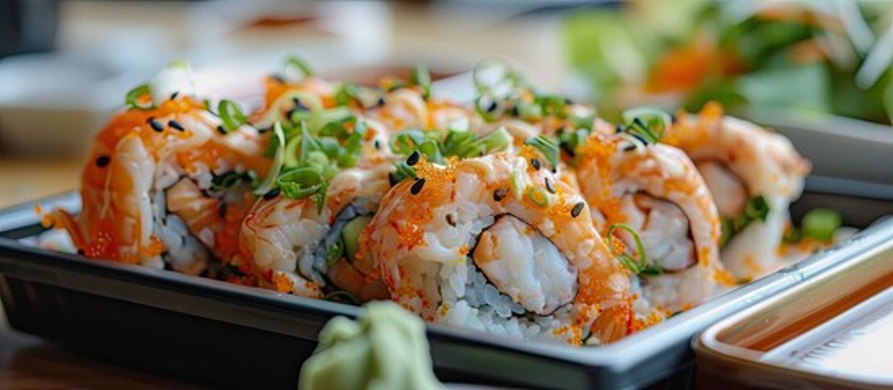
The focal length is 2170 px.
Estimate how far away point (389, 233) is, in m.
0.388
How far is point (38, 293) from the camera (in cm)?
42.6
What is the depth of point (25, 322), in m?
0.433
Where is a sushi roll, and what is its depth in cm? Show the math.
Location: (498, 251)
Opposite edges: (381, 208), (628, 299)
Size in the image = √((628 - 381)² + (299 - 208)²) = 263 px
True size ≈ 4.7 cm
Depth = focal length · true size / size in the image = 2170 · 4.7 / 263 = 38.8 cm
